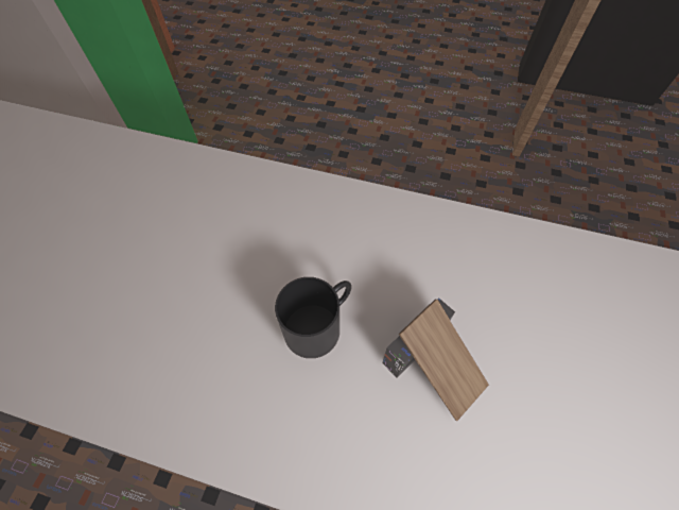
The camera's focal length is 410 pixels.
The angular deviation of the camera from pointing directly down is 30°.
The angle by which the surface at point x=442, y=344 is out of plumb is 52°.
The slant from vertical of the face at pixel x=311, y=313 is 90°.
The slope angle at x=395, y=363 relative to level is 89°.
